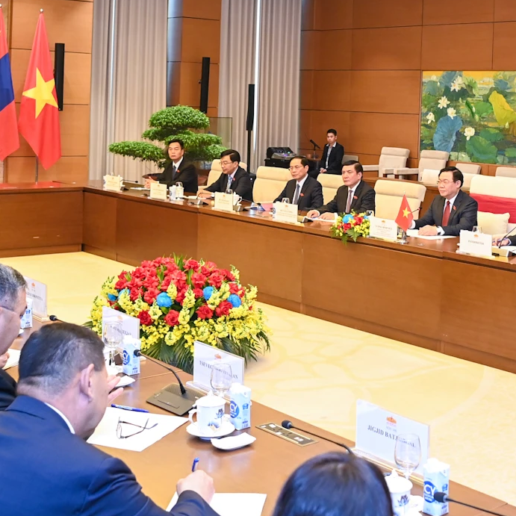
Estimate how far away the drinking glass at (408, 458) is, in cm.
230.7
